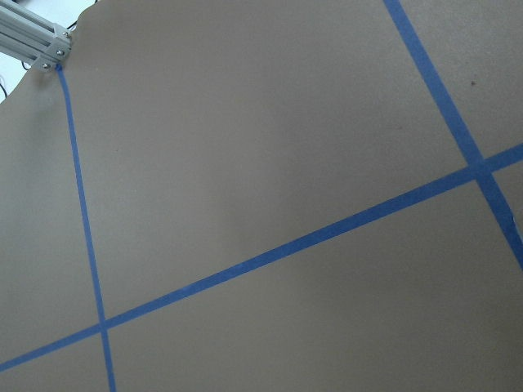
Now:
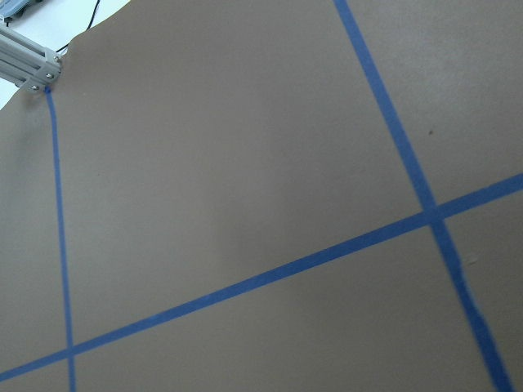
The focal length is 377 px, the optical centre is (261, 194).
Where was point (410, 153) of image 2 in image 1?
[451, 107]
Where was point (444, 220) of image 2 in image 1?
[493, 173]
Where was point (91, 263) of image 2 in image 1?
[117, 239]
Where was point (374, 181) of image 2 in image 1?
[413, 138]
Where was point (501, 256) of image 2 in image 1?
out of view
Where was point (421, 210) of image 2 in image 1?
[465, 165]
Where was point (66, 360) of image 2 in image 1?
[100, 334]
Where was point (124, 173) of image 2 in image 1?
[145, 147]
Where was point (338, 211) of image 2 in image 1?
[375, 171]
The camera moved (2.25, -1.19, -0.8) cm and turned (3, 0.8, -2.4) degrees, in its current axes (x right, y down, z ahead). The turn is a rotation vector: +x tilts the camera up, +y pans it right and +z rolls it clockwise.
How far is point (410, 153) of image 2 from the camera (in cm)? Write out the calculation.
In image 1: (451, 107)
Lens distortion: small
With the camera's turn undone = (451, 107) rotated by (-3, -0.8, 2.4) degrees = (446, 136)
Shift in x = 446 - 410 = 36 px
Pixels from centre = 446 - 261 = 185 px
Depth = (focal length * move right - pixels from centre * move ahead) / shift = (377 * 2.25 - 185 * (-0.8)) / 36 = (848.25 - (-148)) / 36 = 996.25 / 36 = 27.7 cm
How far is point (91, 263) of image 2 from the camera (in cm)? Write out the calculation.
In image 1: (117, 239)
Lens distortion: small
With the camera's turn undone = (117, 239) rotated by (-3, -0.8, 2.4) degrees = (108, 253)
Shift in x = 108 - 91 = 17 px
Pixels from centre = 108 - 261 = -153 px
Depth = (focal length * move right - pixels from centre * move ahead) / shift = (377 * 2.25 - (-153) * (-0.8)) / 17 = (848.25 - 122.4) / 17 = 725.85 / 17 = 42.7 cm
